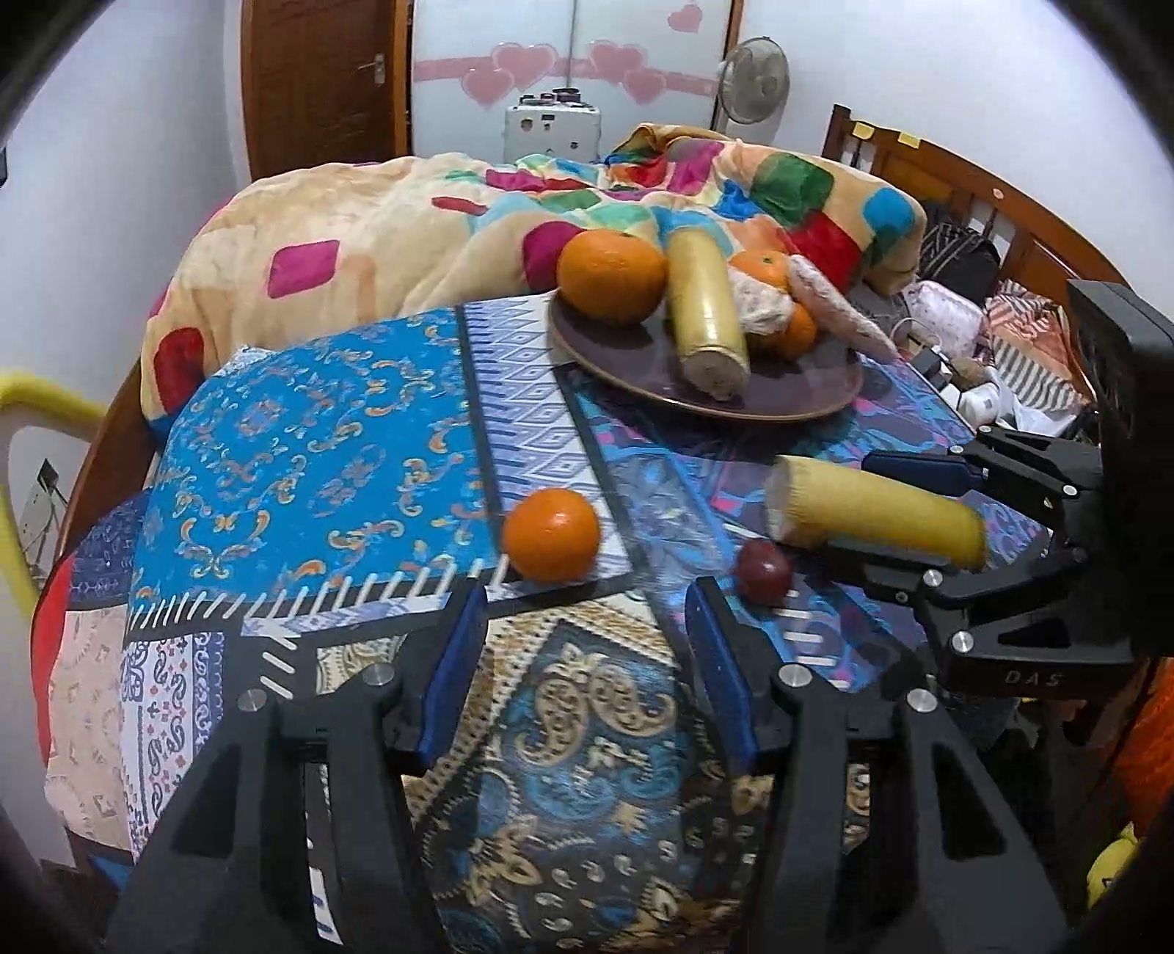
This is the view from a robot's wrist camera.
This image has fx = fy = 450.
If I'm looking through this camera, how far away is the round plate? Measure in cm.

24.4 cm

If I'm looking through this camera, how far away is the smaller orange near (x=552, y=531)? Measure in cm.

13.8 cm

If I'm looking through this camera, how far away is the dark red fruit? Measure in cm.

14.2 cm

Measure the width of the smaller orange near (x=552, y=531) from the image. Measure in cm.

3.1 cm

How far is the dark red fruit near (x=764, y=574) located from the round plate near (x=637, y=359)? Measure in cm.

14.5 cm

